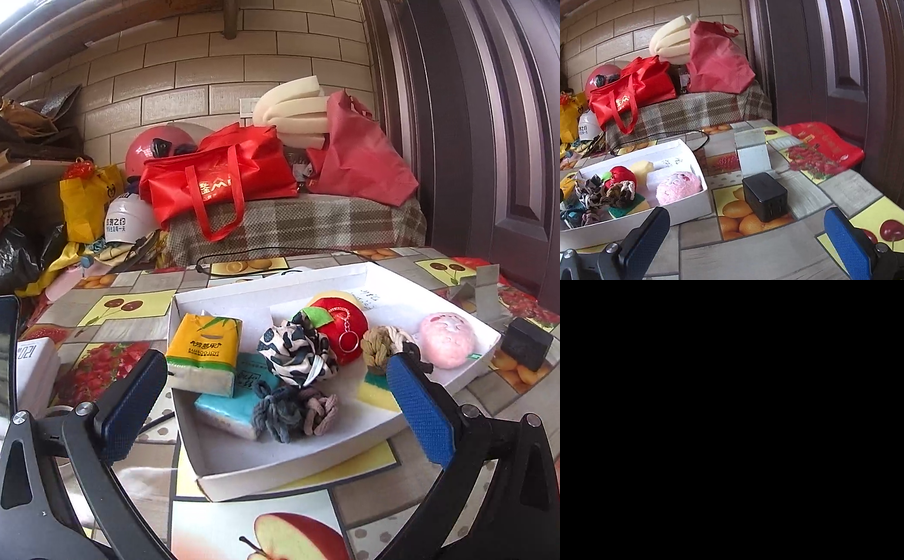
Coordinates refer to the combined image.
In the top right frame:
point-to-point distance the metal stand at [752, 153]–the box at [686, 206] (inches):
6.3
point-to-point distance the red bag at [824, 143]–the black charger block at [765, 196] (inches):
19.2
point-to-point distance the spot at [734, 161]–the spot at [764, 243] (inches):
8.9
